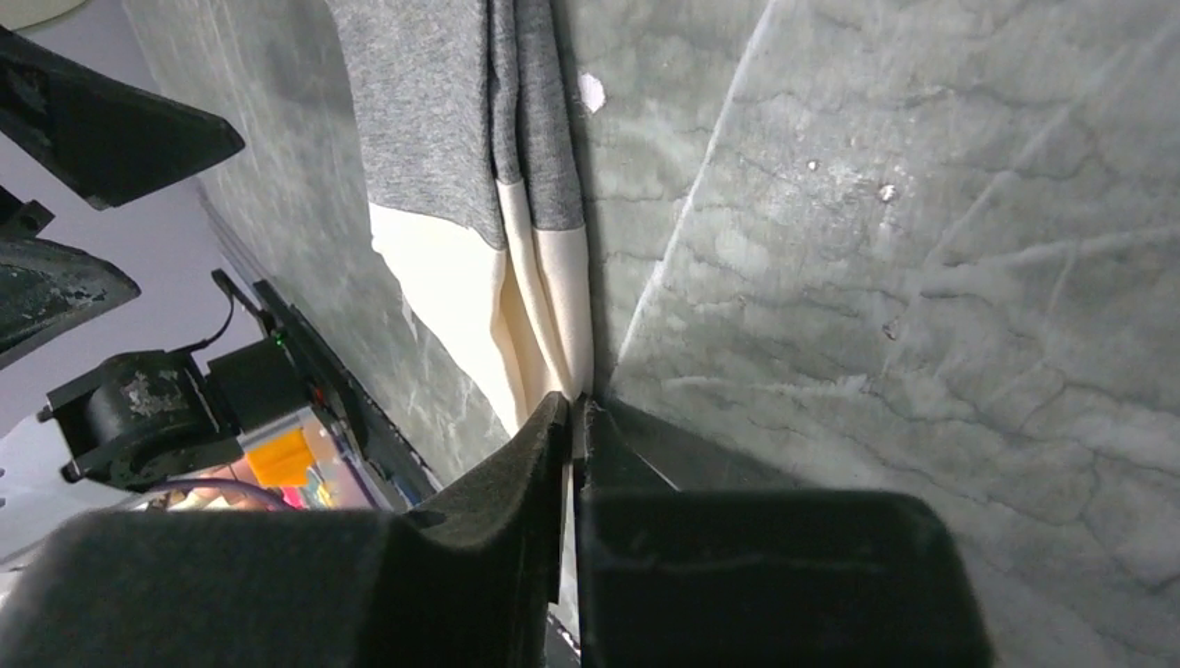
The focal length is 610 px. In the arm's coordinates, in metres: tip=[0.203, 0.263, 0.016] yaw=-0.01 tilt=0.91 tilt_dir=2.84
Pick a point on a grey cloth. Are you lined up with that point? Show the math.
Grey cloth: at (452, 59)
Where the gripper would land if it went straight down: (594, 397)
Error right in the picture ~ -0.027 m
Error up in the picture ~ 0.078 m
Picture right, in the arm's axes = (cos(yaw), sin(yaw)) = (cos(-0.01), sin(-0.01)) = (1.000, -0.010)
Picture up, in the arm's axes = (-sin(yaw), cos(yaw)) = (0.010, 1.000)
Move = error right * picture right + error up * picture up = -0.027 * (1.000, -0.010) + 0.078 * (0.010, 1.000) = (-0.026, 0.078) m
New position = tip + move = (0.203, 0.263) + (-0.026, 0.078) = (0.177, 0.341) m
Distance to move = sqrt((-0.026)**2 + 0.078**2) = 0.082 m
Lined up (within 0.02 m)? 0.082 >= 0.02, so no
